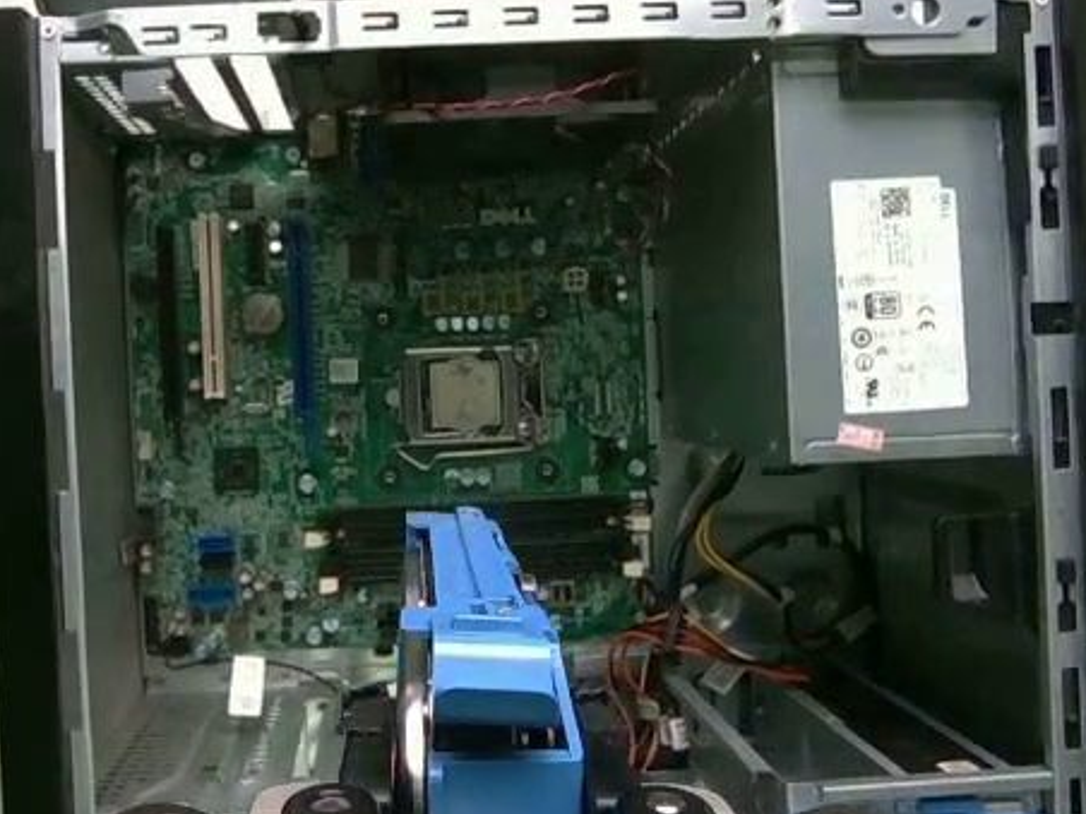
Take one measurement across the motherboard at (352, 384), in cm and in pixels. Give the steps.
Real span ≈ 24.4 cm
Endpoints: (132, 392), (644, 375)
Span in pixels = √((644 − 132)² + (392 − 375)²) = 512 px
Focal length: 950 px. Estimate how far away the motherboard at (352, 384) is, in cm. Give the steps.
Distance from the camera = focal length × real span / span in pixels = 950 × 24.4 / 512 = 45.3 cm
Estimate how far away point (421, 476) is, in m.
0.453
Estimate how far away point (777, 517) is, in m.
0.468
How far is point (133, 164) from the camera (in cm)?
45.0
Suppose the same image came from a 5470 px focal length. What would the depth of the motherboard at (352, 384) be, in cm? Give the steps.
Distance from the camera = focal length × real span / span in pixels = 5470 × 24.4 / 512 = 260.7 cm
